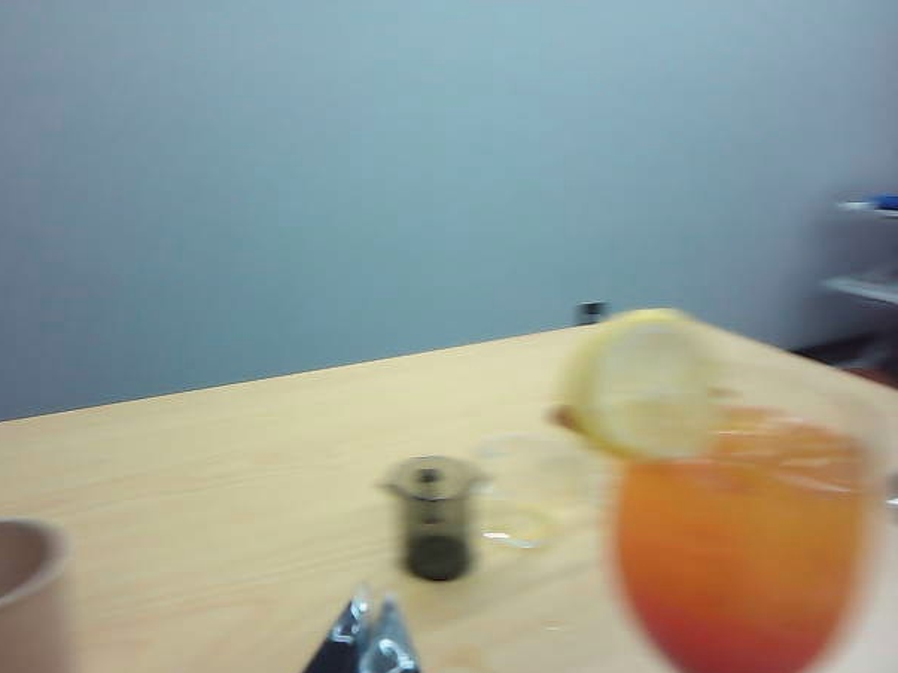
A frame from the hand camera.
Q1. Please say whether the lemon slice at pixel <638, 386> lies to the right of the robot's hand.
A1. yes

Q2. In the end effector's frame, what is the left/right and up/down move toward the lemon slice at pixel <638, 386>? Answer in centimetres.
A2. right by 7 centimetres / down by 3 centimetres

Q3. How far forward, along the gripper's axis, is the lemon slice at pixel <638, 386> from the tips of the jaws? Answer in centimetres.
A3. 11 centimetres

